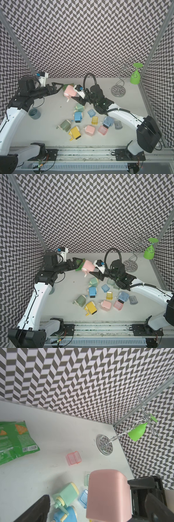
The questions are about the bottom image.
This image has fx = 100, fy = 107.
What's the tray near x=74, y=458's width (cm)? 7.9 cm
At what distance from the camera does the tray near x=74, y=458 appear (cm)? 52.7 cm
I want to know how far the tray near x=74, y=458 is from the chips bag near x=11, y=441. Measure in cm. 27.9 cm
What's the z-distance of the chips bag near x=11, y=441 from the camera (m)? 0.342 m
